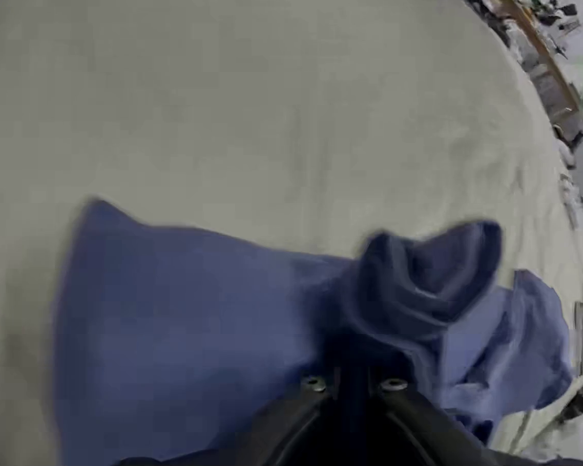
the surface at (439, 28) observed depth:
36.0 centimetres
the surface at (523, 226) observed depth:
30.6 centimetres
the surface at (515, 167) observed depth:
34.4 centimetres
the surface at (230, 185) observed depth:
14.0 centimetres
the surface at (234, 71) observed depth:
15.6 centimetres
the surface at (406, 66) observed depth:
25.4 centimetres
